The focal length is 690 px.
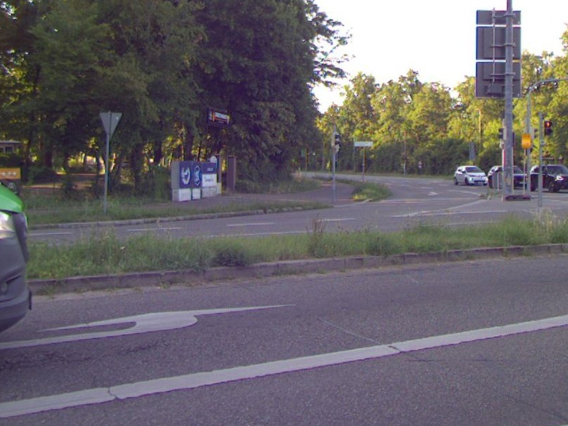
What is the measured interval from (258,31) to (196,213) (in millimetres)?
20261

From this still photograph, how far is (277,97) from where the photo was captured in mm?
40023

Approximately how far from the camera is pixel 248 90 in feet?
127

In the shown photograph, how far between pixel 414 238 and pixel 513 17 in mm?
26327

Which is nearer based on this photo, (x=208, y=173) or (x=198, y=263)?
(x=198, y=263)

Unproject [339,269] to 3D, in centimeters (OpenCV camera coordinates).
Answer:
(70, 68, 879)

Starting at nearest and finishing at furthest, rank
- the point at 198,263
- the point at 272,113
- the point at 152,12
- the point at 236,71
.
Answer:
the point at 198,263 < the point at 152,12 < the point at 236,71 < the point at 272,113

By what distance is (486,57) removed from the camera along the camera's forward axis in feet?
107

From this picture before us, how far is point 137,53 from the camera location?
89.3 ft

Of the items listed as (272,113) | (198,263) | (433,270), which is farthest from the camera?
(272,113)

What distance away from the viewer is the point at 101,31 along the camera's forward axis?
29.3 m

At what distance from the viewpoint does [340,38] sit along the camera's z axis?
229 ft

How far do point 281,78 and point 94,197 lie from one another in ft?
63.7

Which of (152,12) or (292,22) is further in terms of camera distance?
(292,22)

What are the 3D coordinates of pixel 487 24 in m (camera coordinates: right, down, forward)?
(9.95, -8.84, 32.70)

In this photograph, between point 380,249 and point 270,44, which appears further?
point 270,44

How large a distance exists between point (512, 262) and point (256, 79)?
30370mm

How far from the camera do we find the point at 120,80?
22934 millimetres

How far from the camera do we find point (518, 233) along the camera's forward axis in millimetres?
11138

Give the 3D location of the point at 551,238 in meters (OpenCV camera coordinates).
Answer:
(4.40, 0.41, 11.28)

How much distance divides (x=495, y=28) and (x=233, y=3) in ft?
46.5

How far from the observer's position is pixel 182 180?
2830cm

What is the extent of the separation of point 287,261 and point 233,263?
763mm
